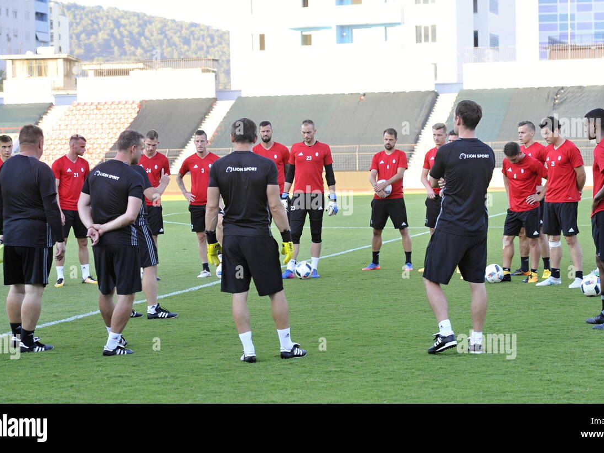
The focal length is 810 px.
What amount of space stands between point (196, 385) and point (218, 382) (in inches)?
7.5

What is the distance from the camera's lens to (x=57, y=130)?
5492 centimetres

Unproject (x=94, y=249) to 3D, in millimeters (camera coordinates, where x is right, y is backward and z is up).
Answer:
(-1969, -7781, -219)

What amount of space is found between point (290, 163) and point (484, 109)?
36187 millimetres

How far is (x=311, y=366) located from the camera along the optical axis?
23.5 feet

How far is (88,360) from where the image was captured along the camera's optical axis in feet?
24.9

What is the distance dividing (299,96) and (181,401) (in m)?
48.4

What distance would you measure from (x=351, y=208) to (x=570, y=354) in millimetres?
22203

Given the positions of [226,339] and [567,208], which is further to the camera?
[567,208]

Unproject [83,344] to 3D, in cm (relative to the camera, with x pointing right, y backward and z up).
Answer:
(-224, -839, -121)

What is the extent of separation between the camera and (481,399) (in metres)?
5.95

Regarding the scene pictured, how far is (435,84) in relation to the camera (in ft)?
171

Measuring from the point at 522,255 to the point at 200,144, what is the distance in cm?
544

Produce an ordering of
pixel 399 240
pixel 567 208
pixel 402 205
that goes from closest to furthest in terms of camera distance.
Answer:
1. pixel 567 208
2. pixel 402 205
3. pixel 399 240

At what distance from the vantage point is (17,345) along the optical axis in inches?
317

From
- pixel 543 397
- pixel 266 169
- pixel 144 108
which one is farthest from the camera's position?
pixel 144 108

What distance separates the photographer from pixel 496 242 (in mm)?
17738

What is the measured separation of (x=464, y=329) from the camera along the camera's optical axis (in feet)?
28.5

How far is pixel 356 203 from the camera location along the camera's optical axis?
3208 centimetres

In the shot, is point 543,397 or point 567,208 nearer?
point 543,397

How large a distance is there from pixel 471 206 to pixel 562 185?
420 centimetres

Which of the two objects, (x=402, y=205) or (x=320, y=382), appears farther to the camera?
(x=402, y=205)

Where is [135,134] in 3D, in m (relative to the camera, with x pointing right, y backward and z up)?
(-1.59, -7.83, 0.88)
